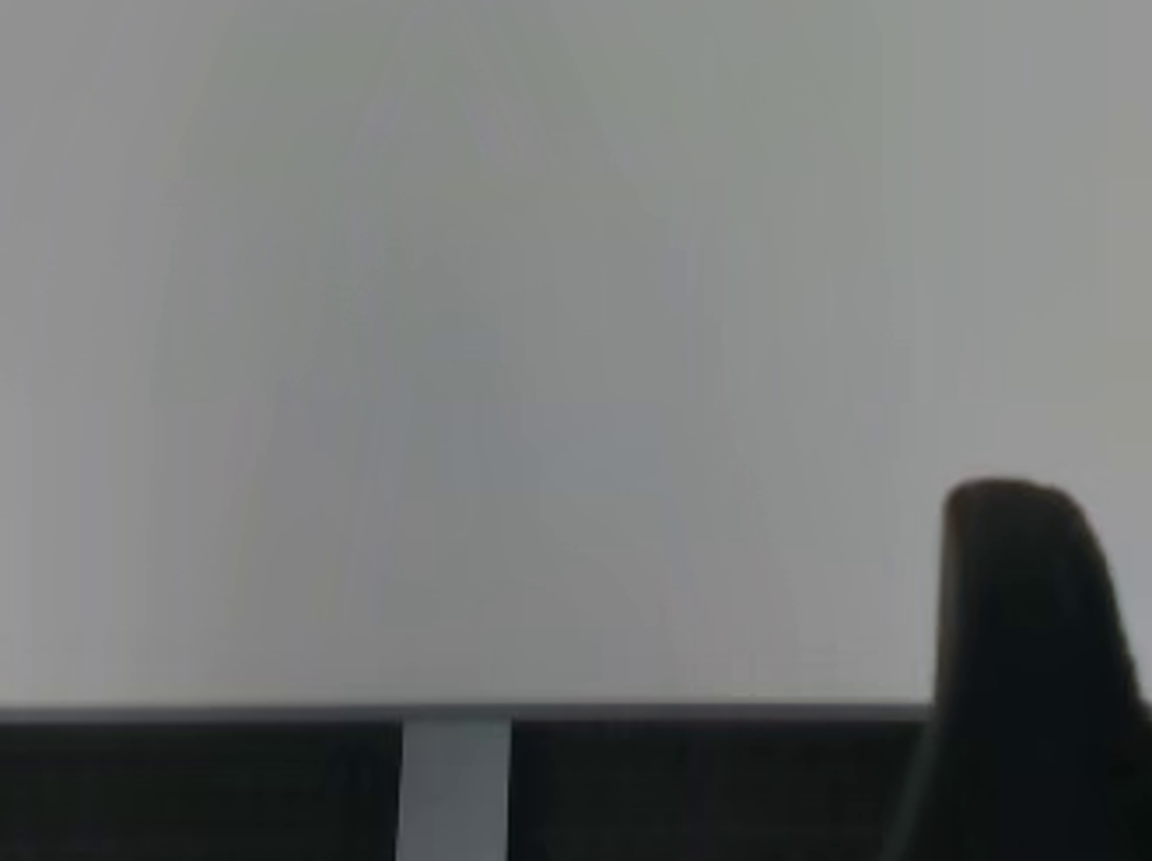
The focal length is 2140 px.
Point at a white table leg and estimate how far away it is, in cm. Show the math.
Location: (453, 838)
Edge pixels: (395, 839), (507, 843)
Size in the image = sqrt((507 - 395)**2 + (843 - 839)**2) = 112 px
Physical size ~ 6.4 cm
Distance from the camera = focal length * physical size / size in the image = 2140 * 6.4 / 112 = 122.3 cm
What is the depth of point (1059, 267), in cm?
53.3
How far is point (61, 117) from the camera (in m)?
0.56
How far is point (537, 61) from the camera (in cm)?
56.1
